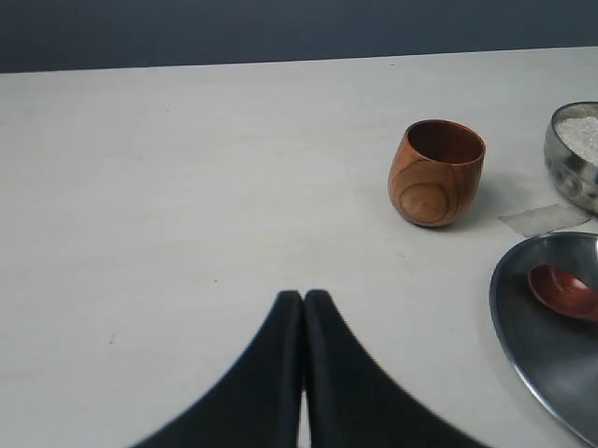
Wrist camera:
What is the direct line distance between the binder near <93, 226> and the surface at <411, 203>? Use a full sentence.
There isn't a binder in this view.
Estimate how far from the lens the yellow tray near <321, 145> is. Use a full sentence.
No yellow tray in view, so I can't say.
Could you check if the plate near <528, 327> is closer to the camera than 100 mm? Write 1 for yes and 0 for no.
0
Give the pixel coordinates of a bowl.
<567, 173>
